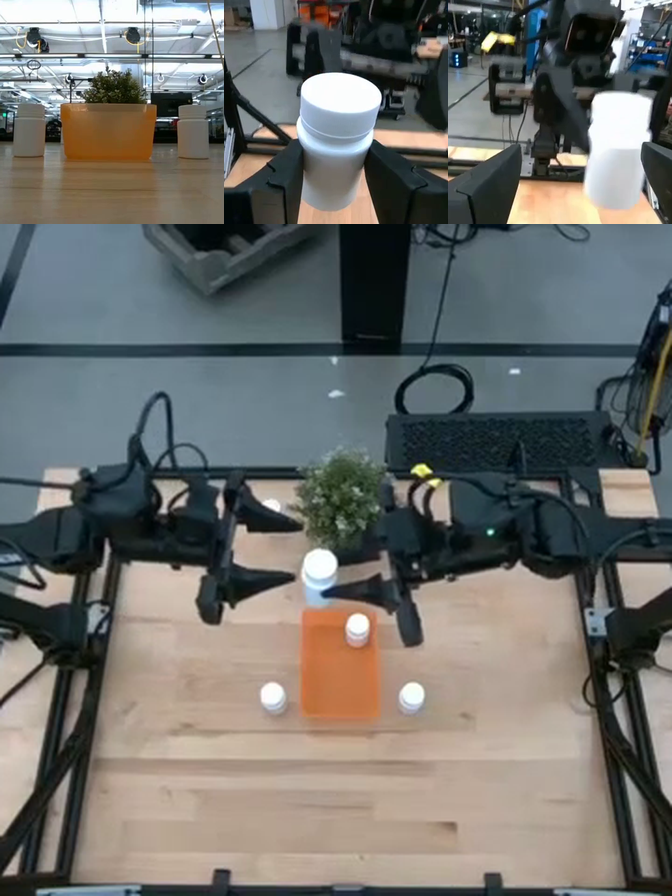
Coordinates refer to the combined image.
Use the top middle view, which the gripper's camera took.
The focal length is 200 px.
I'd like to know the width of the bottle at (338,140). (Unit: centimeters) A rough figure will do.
approx. 3 centimeters

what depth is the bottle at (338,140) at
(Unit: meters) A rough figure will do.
approx. 0.09 meters

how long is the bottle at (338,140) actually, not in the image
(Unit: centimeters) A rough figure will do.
approx. 8 centimeters

